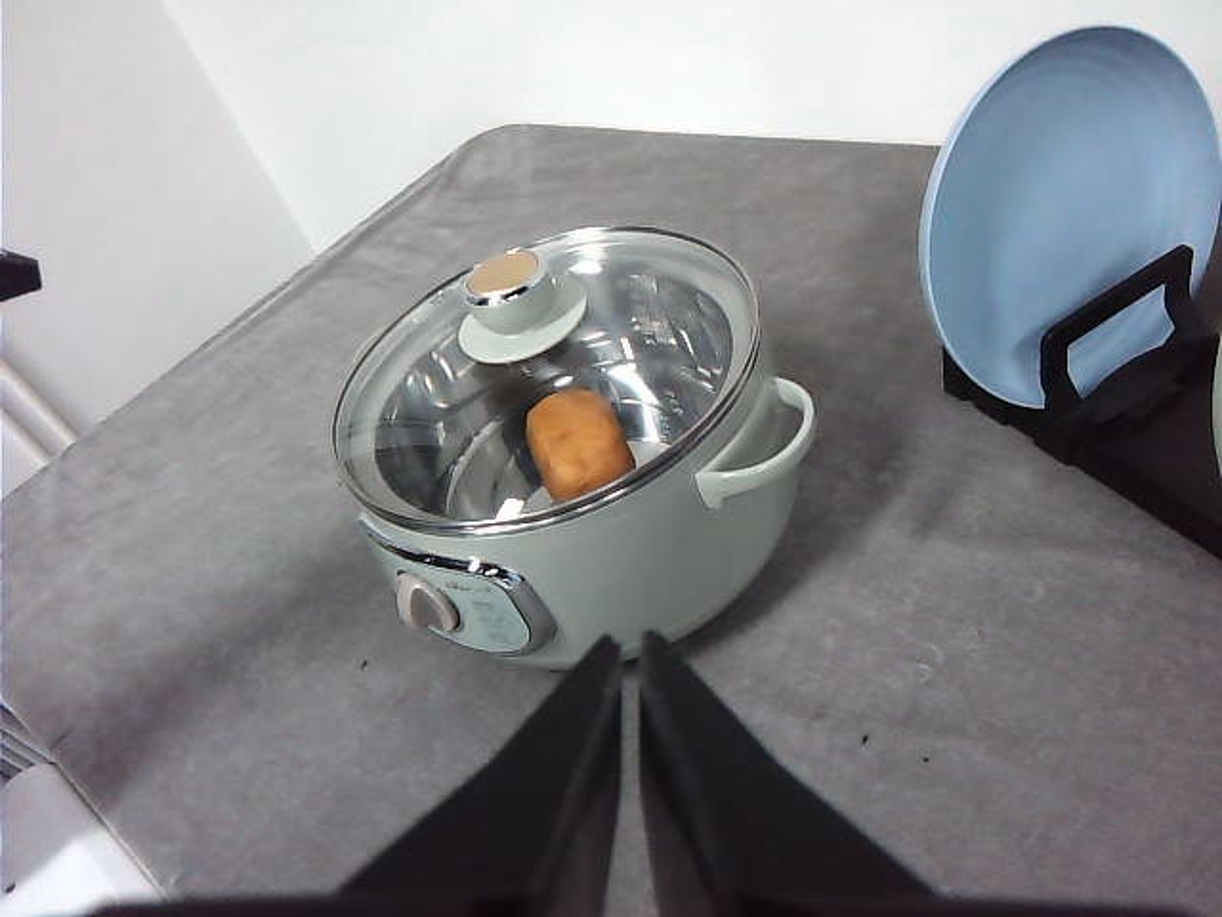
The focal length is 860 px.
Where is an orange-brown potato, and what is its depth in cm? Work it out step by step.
Position in the image: (575, 438)
Edge pixels: (535, 457), (618, 423)
Size in pixels = √((618 − 535)² + (457 − 423)²) = 90 px
Actual size ≈ 5.0 cm
Distance from the camera = focal length × actual size / size in pixels = 860 × 5.0 / 90 = 47.8 cm
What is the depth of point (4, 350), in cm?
132.2
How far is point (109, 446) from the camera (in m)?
0.802
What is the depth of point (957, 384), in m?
0.541
